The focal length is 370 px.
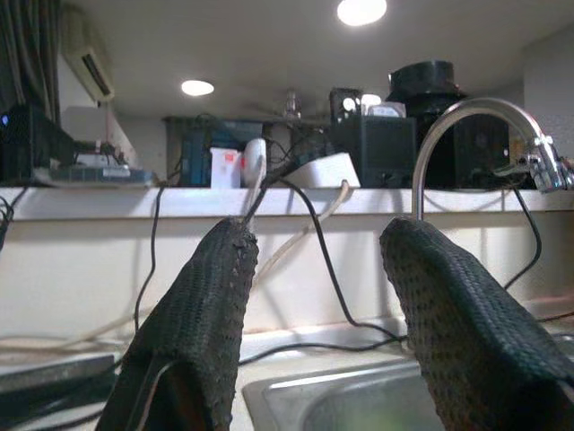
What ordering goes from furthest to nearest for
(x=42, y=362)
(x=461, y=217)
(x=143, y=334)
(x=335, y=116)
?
1. (x=335, y=116)
2. (x=461, y=217)
3. (x=42, y=362)
4. (x=143, y=334)

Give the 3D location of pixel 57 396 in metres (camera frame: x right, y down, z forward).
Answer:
(-0.244, 0.189, 0.370)

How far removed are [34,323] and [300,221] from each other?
353mm

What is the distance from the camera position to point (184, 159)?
20.45 inches

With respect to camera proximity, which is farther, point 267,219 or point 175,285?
point 267,219

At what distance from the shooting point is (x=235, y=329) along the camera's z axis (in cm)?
7.7

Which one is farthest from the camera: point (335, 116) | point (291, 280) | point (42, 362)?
point (335, 116)

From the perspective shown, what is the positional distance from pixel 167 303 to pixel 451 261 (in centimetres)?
5.6

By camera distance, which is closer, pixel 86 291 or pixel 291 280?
pixel 86 291

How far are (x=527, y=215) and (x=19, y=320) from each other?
71.9 cm

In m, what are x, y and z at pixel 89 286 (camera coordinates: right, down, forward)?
(-0.250, 0.089, 0.439)

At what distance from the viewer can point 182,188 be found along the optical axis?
1.524 ft

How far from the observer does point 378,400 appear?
0.437 meters

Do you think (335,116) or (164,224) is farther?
(335,116)

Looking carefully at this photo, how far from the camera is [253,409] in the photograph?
375 millimetres

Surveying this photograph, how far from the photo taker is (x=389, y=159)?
2.181 feet

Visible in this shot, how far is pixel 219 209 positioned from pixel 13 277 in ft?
0.823

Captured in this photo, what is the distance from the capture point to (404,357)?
19.62 inches

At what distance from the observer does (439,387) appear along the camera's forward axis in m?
0.070

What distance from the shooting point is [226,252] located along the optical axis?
0.081 m

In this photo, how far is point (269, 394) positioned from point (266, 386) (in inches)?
0.67

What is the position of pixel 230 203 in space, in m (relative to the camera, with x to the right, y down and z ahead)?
(-0.080, -0.014, 0.467)

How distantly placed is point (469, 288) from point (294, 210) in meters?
0.427
